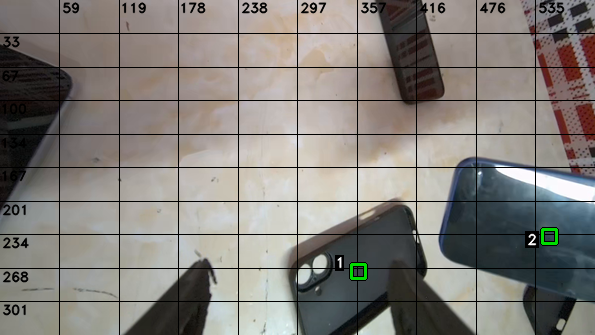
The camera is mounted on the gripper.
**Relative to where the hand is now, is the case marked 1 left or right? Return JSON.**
{"value": "right"}

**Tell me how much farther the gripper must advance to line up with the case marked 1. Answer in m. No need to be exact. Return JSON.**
{"value_m": 0.10}

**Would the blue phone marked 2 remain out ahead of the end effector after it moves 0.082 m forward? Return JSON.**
{"value": false}

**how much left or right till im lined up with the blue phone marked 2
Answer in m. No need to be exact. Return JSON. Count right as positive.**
{"right_m": 0.15}

